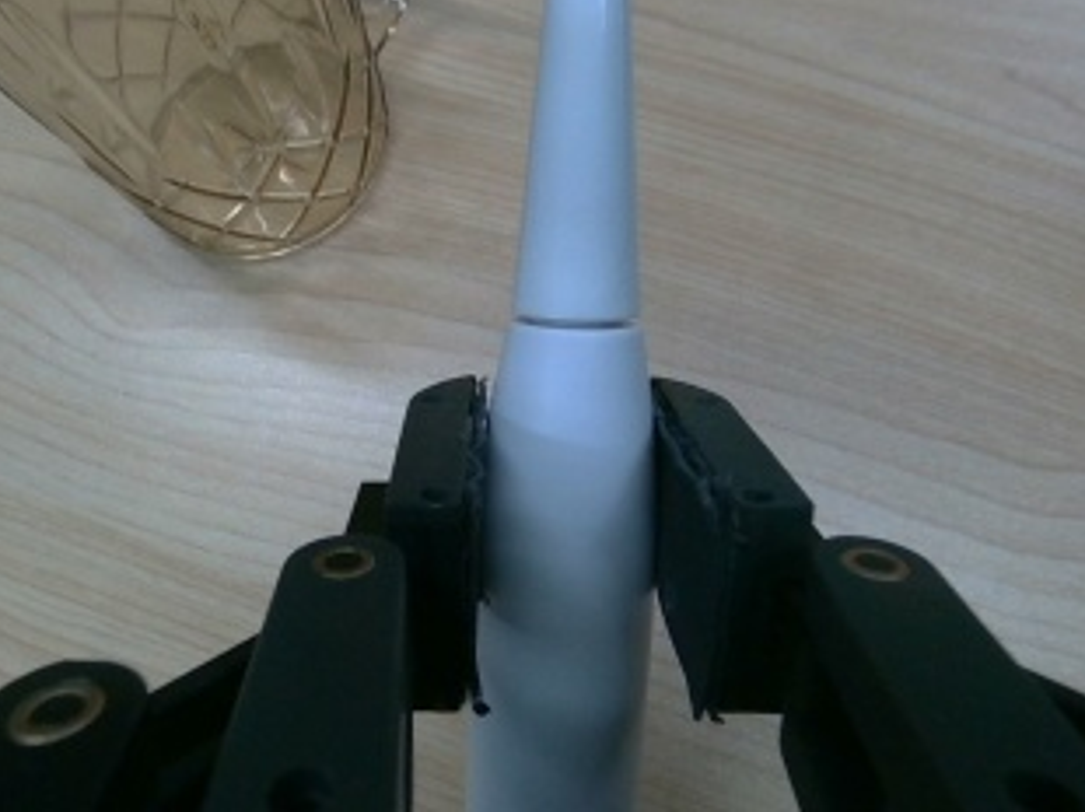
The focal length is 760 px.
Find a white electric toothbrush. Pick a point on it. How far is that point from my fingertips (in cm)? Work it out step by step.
Where the fingertips would meet: pixel (555, 436), depth ≈ 11.2 cm
White electric toothbrush: pixel (565, 610), depth ≈ 8.9 cm
Forward = object depth − fingertip depth = 8.9 − 11.2 = -2.3 cm
Right of the fingertips ≈ -0.1 cm
Down from the fingertips ≈ 1.9 cm
Total distance = √(forward² + right² + down²) = √((-2.3)² + (-0.1)² + 1.9²) = 3.0 cm
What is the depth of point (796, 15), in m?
0.20
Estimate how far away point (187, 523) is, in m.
0.18
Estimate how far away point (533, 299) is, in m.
0.09
